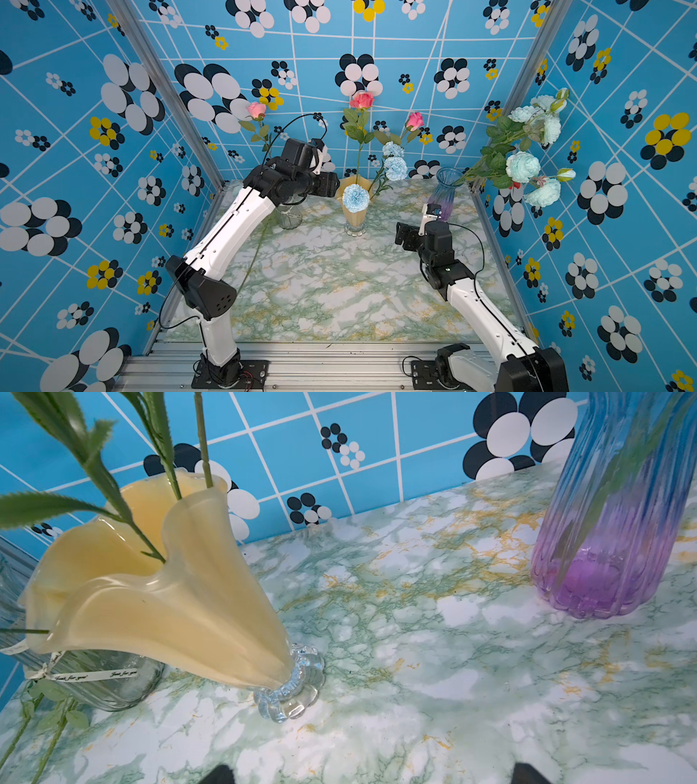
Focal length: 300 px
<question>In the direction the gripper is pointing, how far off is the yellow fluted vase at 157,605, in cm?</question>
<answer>10.2</answer>
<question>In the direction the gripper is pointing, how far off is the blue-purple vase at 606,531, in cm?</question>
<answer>18.8</answer>
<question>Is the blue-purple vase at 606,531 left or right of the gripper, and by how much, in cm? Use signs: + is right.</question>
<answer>19.5</answer>
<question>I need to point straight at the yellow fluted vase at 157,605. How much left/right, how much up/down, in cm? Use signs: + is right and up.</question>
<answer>-12.7, 0.7</answer>
